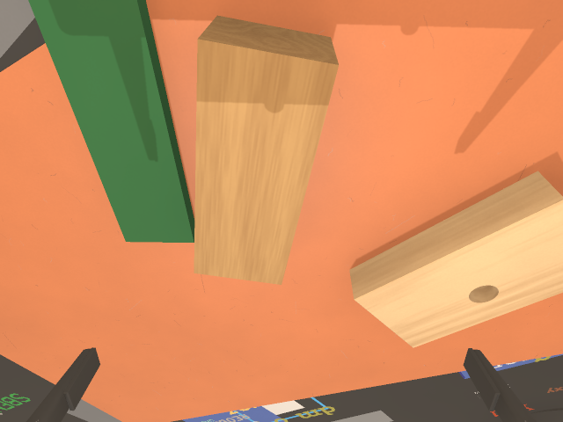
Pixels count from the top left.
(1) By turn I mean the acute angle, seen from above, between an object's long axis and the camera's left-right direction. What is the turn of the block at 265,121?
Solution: About 81 degrees
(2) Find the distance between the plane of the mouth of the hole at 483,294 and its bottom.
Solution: About 0.7 centimetres
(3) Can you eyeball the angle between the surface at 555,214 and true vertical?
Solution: About 90 degrees
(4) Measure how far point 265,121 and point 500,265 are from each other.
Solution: About 11.7 centimetres
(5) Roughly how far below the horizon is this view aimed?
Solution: About 51 degrees
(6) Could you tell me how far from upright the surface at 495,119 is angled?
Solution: About 90 degrees
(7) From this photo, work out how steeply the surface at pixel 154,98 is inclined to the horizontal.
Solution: About 1 degree
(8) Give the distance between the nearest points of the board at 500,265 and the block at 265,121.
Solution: About 4.0 centimetres
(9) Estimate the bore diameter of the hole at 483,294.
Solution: About 1.3 centimetres
